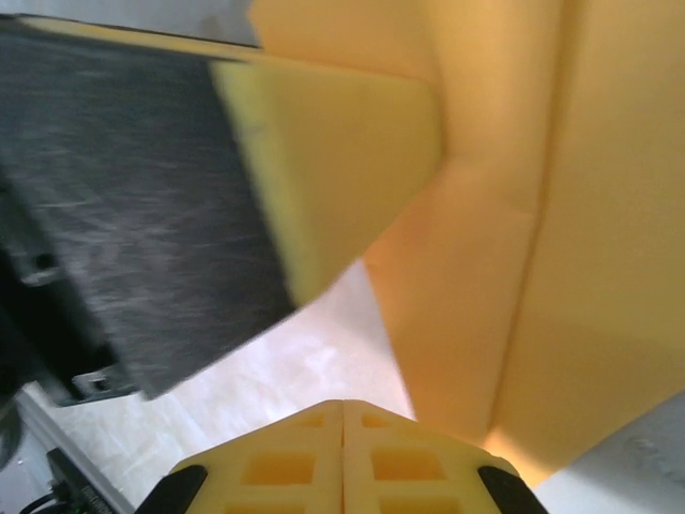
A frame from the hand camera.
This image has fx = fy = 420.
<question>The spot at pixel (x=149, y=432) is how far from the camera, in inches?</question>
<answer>approx. 9.4 inches</answer>
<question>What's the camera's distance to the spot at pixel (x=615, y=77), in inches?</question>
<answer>approx. 2.6 inches</answer>
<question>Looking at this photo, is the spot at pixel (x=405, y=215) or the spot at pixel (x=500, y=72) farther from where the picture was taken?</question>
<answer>the spot at pixel (x=405, y=215)</answer>
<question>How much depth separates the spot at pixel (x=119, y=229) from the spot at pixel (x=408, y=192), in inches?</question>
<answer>approx. 1.1 inches</answer>
